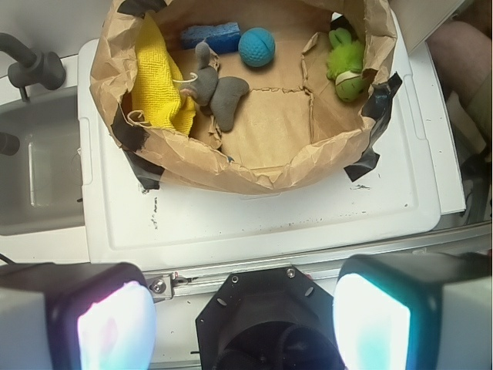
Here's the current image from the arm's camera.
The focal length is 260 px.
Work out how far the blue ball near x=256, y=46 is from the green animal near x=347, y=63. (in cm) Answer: I get 10cm.
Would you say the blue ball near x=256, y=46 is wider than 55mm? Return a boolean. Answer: false
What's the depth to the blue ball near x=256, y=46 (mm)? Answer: Its depth is about 268mm.
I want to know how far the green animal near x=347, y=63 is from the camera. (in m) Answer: About 0.27m.
